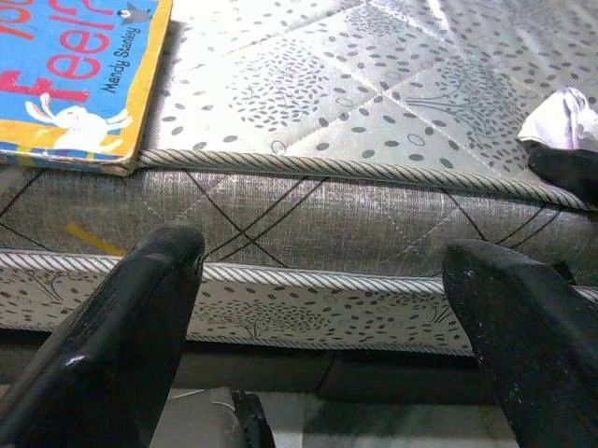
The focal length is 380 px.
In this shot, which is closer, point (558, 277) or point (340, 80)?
point (558, 277)

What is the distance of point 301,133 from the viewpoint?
229mm

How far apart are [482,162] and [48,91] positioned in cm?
25.0

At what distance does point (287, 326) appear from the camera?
30.7 centimetres

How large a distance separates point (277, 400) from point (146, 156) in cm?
41.8

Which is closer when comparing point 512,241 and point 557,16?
point 512,241

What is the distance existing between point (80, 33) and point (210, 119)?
101mm

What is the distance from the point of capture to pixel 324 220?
216 millimetres

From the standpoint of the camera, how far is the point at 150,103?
0.769 feet

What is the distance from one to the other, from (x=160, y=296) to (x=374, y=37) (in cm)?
29.6

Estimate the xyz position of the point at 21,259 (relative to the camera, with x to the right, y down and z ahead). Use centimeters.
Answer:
(-16.8, 2.0, 22.8)

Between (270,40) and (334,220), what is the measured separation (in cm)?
16.2

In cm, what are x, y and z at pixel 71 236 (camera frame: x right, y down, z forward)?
(-13.4, 0.6, 22.1)

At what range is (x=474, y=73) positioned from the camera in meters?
0.28

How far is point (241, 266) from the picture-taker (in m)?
0.23

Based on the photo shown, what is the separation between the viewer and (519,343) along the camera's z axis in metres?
0.07

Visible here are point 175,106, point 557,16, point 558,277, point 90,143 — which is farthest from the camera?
point 557,16

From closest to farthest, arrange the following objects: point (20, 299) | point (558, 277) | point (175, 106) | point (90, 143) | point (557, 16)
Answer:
point (558, 277) → point (90, 143) → point (175, 106) → point (20, 299) → point (557, 16)

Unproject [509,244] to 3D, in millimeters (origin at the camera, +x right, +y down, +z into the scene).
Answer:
(124, 11, 227)

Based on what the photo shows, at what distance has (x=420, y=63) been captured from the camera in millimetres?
284

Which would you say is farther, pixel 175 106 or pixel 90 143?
pixel 175 106

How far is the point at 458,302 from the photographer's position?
3.71 inches

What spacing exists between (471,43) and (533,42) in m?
0.06
